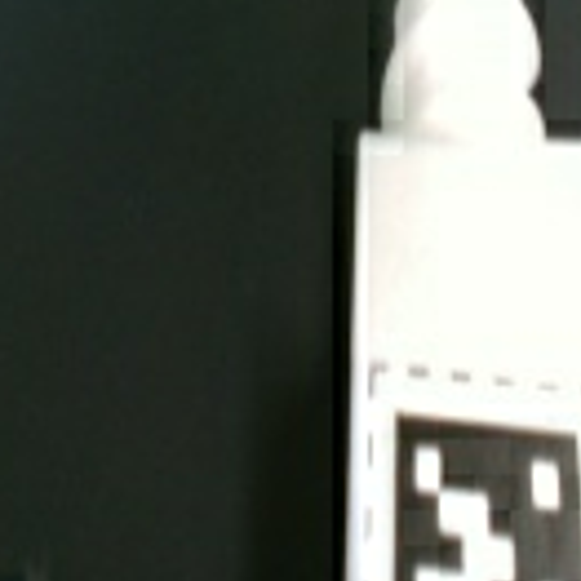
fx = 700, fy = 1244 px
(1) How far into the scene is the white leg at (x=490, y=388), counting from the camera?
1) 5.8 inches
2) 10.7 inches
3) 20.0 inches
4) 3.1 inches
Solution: 4)
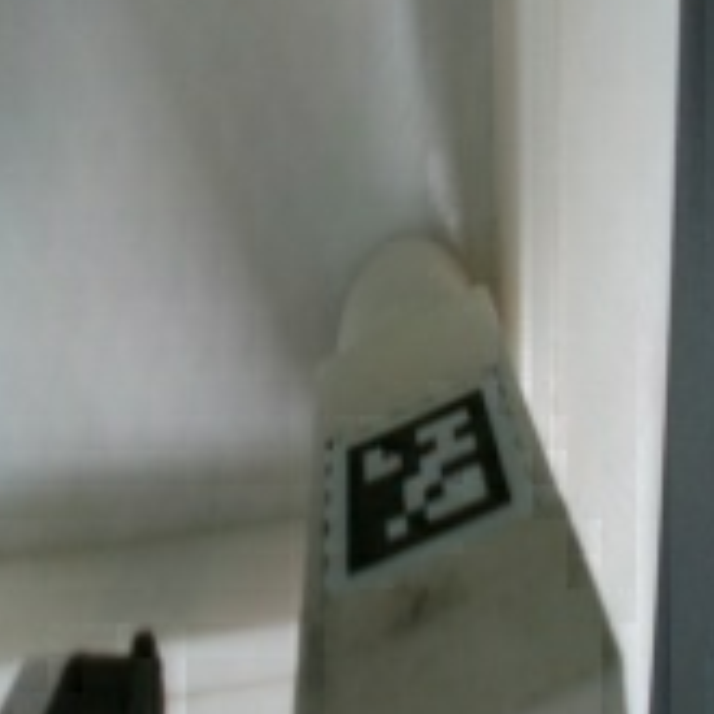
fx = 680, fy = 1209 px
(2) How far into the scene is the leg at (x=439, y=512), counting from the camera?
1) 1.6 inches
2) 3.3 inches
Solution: 2)
